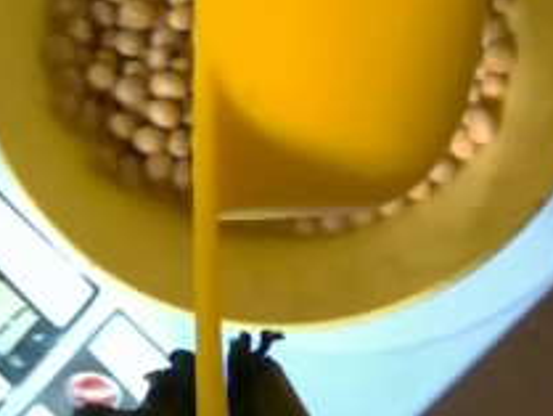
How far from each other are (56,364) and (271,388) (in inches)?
6.70

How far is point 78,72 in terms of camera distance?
0.606 feet

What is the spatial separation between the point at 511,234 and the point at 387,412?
0.281ft

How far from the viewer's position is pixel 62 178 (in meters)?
0.178

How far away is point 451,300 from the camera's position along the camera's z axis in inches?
7.93

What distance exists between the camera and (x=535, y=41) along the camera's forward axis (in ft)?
0.555

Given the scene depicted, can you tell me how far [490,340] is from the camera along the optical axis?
0.218 metres

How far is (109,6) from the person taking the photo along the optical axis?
186 mm

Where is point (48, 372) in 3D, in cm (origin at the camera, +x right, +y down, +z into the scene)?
(-6.4, 4.6, 24.0)

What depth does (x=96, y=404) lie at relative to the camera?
0.238m

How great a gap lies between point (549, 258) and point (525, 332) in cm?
4.5

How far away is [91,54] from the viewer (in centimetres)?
18.7

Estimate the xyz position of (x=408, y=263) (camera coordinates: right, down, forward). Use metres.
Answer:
(0.024, 0.010, 0.164)

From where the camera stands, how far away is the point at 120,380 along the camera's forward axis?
0.237m

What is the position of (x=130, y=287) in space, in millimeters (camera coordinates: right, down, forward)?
(-28, 15, 163)

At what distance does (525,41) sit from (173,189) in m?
0.080
